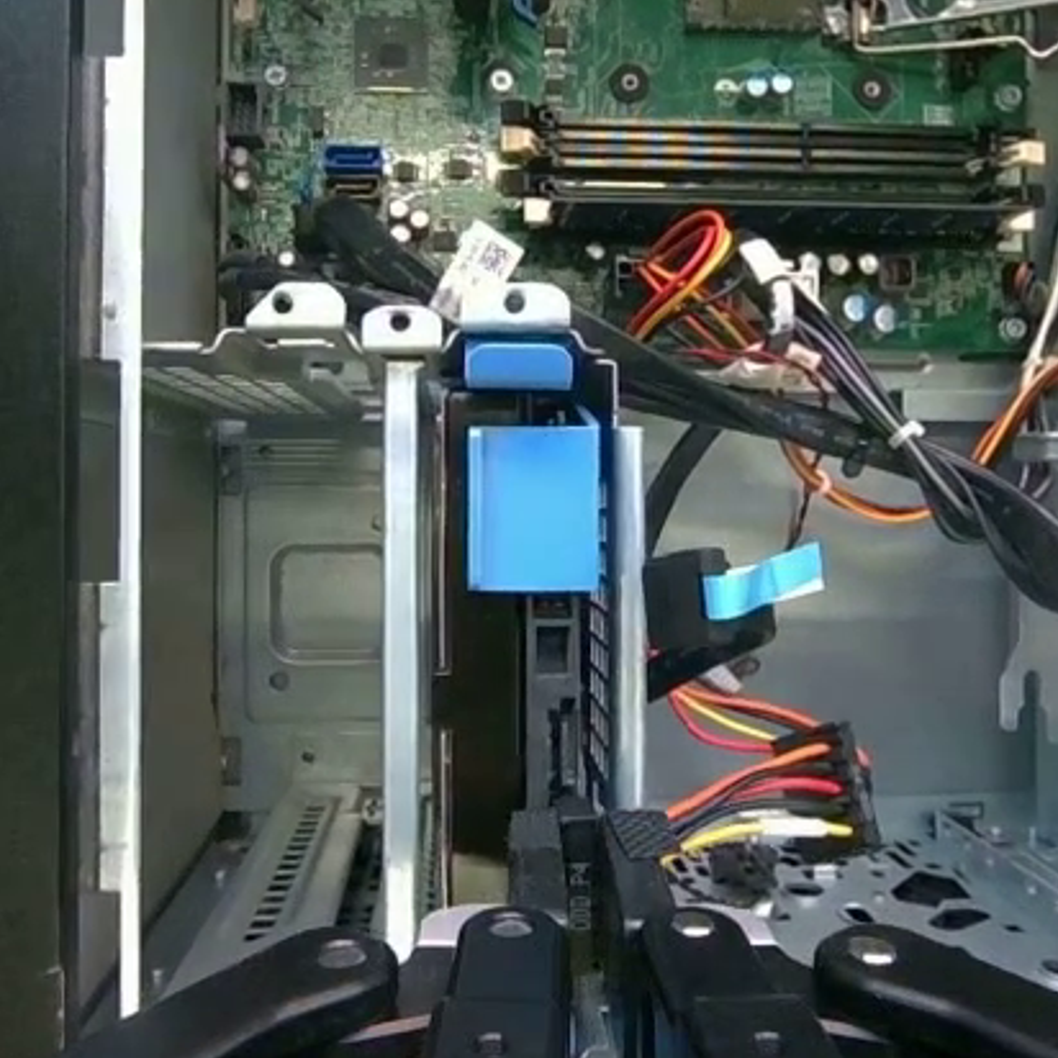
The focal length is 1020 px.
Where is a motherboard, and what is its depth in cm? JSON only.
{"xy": [566, 44], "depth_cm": 30.6}
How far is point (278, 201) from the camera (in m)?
0.297
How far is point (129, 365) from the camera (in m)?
0.148
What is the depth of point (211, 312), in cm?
28.3
